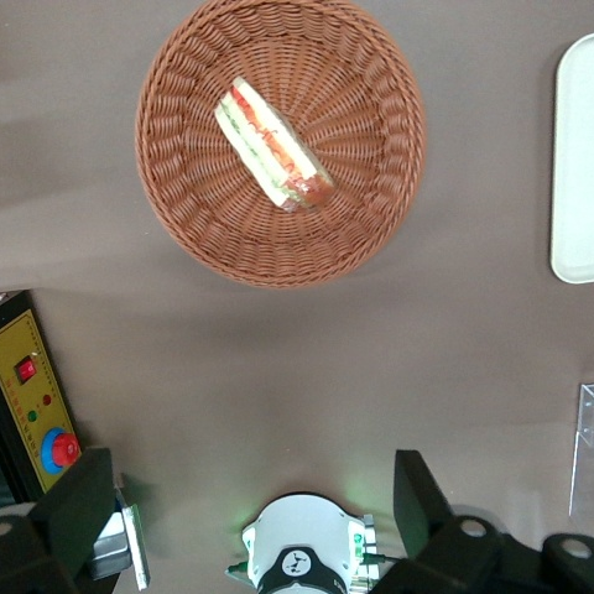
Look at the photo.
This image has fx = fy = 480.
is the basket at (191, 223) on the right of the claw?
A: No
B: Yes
A: No
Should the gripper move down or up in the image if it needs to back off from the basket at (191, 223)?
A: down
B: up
A: down
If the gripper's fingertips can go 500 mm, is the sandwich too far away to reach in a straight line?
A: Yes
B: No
B: No
